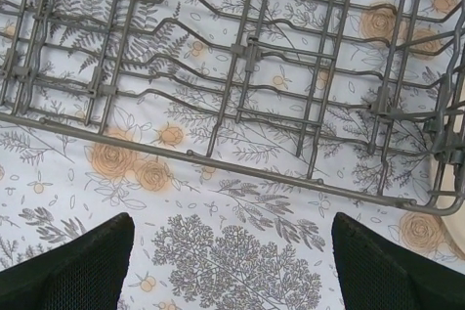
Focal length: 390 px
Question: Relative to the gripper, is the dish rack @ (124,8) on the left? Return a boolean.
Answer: true

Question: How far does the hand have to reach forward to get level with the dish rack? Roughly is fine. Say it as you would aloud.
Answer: twenty-six centimetres

